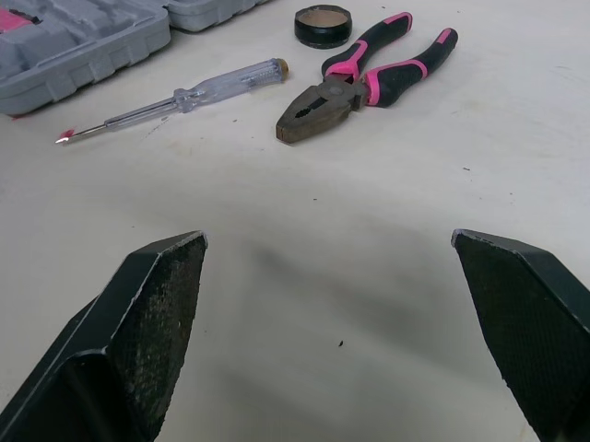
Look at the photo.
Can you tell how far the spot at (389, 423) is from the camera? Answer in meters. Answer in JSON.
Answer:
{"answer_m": 0.107}
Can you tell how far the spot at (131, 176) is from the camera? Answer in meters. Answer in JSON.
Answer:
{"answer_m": 0.182}
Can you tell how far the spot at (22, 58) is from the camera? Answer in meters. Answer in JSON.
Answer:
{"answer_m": 0.221}
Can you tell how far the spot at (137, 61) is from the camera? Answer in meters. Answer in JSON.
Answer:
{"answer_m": 0.236}
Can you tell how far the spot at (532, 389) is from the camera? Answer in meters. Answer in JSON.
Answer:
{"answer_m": 0.068}
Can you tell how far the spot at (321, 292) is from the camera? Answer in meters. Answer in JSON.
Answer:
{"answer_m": 0.140}
